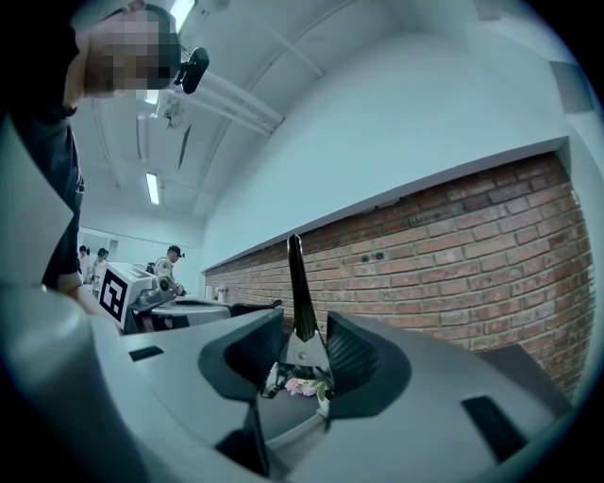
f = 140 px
Query: If I'm looking through this camera, how far away is the spot at column 223, row 168?
a: 130.7 centimetres
b: 222.2 centimetres
c: 76.9 centimetres
Result: b
Query: Could you estimate how far the spot at column 377, row 191 is from the camera?
a: 51.8 centimetres
b: 106.4 centimetres
c: 218.5 centimetres
d: 448.9 centimetres
Result: a
Query: The spot at column 254, row 241 from the spot at column 332, row 307, distance?
a: 83.3 centimetres
b: 48.6 centimetres
Result: a
Query: Check: the spot at column 254, row 241 nearer than 60 centimetres to camera?
a: No
b: Yes
Result: a
Query: At what distance from the camera does the spot at column 251, row 266 appear?
a: 145.5 centimetres
b: 89.5 centimetres
c: 55.0 centimetres
Result: a
Query: How much distance separates the camera from the spot at column 300, row 207?
a: 83.3 centimetres
b: 375.5 centimetres
c: 176.8 centimetres
d: 797.4 centimetres
Result: a
Query: Measure how far the spot at column 223, row 168 and the spot at column 251, row 266 are from each other.
a: 61.9 centimetres
b: 34.4 centimetres
c: 111.2 centimetres
d: 199.8 centimetres
Result: d
